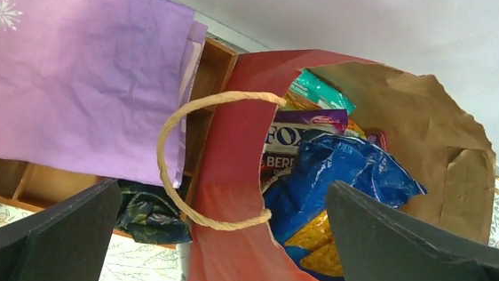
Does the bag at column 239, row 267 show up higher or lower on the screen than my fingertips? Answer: Lower.
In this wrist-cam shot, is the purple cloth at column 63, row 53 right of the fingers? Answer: No.
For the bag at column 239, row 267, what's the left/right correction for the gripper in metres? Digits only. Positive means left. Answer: -0.011
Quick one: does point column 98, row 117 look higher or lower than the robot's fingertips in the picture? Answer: Higher.
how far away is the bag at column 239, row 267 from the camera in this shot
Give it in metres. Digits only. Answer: 0.305
